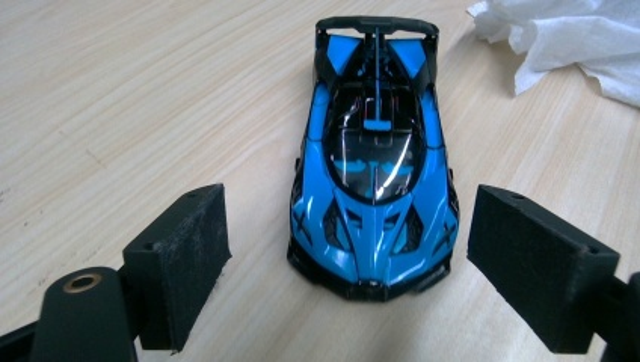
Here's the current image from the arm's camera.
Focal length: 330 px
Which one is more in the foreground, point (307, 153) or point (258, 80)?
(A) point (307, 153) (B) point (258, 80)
A

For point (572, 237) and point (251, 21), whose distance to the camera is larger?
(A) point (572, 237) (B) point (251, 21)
B

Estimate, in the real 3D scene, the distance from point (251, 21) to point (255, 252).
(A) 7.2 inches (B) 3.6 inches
A

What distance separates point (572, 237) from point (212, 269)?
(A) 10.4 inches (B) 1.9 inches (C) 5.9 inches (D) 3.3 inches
D

